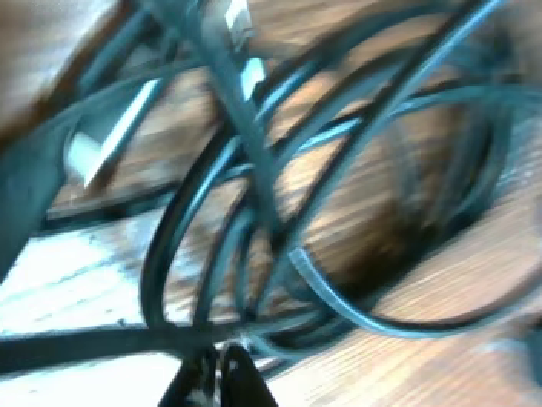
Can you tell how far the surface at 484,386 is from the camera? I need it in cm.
25.5
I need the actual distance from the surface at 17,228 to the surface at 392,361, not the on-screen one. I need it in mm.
152
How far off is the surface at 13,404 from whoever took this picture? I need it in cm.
11.7
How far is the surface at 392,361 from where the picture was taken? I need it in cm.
20.0
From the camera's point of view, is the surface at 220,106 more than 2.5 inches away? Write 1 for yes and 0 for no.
1
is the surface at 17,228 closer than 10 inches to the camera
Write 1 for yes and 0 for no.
1
